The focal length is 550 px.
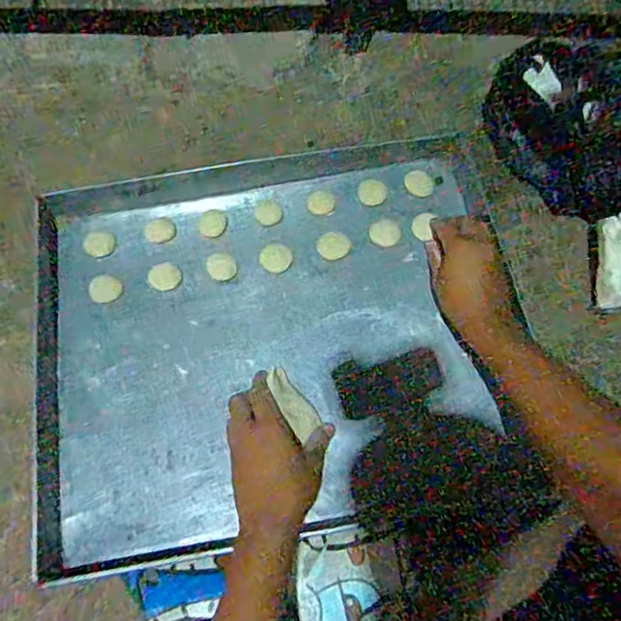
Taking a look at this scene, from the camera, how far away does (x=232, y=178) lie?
27.06 inches

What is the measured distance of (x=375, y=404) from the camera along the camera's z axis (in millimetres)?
598

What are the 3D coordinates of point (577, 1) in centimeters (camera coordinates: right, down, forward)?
(29.7, -34.4, 61.1)

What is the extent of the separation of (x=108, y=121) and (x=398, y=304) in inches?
18.08

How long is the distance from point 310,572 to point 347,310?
278 millimetres

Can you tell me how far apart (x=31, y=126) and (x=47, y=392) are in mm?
377

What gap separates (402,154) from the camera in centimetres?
68.5

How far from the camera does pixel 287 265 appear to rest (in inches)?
25.44

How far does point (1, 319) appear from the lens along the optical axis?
0.629 metres

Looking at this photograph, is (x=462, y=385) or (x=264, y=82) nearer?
(x=462, y=385)

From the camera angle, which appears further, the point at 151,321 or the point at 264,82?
the point at 264,82

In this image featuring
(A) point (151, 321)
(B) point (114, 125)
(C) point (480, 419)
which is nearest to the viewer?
(C) point (480, 419)

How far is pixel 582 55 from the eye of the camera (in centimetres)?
64.5

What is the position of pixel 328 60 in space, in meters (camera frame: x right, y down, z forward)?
(0.025, -0.347, 0.763)

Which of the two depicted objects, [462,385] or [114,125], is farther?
[114,125]

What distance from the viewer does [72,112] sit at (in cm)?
74.1

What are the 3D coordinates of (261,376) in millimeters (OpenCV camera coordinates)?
(-51, 69, 568)

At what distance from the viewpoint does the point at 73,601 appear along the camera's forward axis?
1.691 ft

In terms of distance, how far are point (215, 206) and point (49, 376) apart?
27.4 cm

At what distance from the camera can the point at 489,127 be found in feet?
2.356

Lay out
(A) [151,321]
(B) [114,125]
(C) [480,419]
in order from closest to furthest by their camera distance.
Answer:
1. (C) [480,419]
2. (A) [151,321]
3. (B) [114,125]

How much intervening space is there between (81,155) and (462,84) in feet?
1.677

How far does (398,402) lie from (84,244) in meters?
0.407
